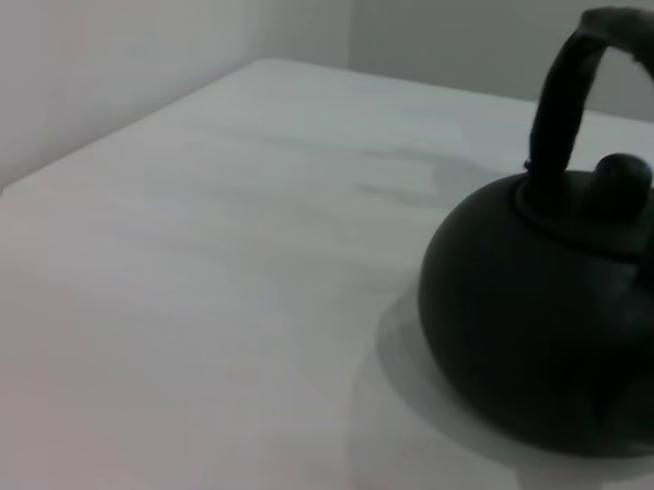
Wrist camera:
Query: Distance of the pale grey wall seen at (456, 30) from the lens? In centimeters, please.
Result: Its depth is about 81 cm.
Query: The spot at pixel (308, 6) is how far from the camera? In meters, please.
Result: Maybe 0.77 m.
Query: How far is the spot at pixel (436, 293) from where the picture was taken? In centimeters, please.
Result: The spot at pixel (436, 293) sits about 27 cm away.
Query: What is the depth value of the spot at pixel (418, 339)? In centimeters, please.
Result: I'd estimate 33 cm.
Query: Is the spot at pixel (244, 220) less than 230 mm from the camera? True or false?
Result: false
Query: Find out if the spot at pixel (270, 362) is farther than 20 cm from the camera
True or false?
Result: true
